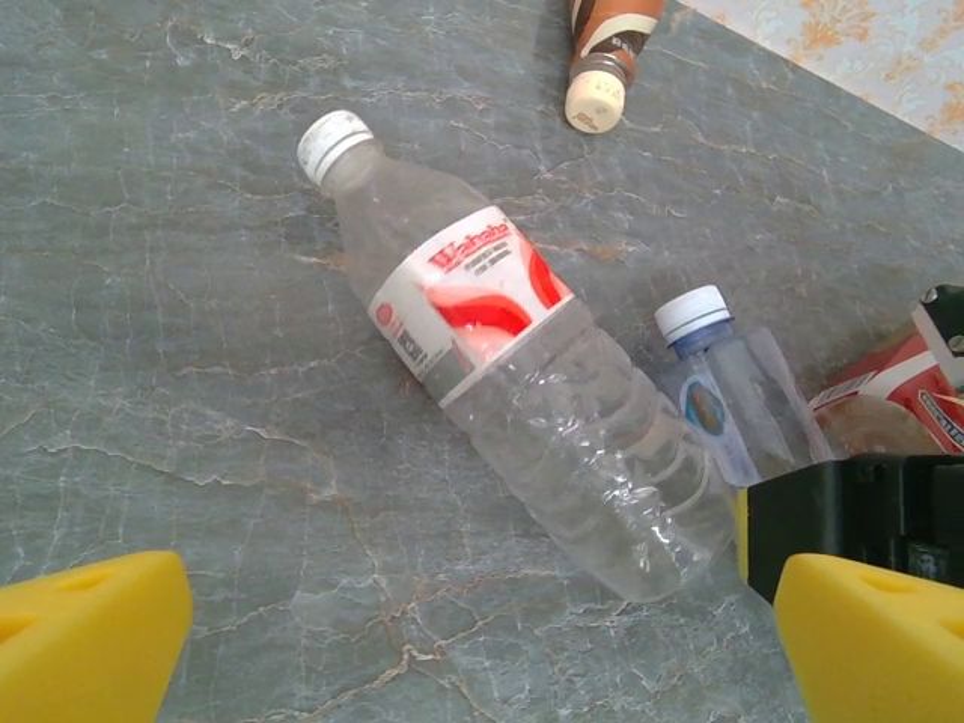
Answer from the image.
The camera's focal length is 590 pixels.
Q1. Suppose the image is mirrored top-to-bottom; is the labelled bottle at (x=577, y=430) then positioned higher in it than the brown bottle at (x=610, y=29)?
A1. Yes

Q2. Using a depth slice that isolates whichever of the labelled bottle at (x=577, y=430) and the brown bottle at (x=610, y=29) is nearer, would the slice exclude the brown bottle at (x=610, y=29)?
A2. Yes

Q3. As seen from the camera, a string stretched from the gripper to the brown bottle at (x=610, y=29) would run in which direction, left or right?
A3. Right

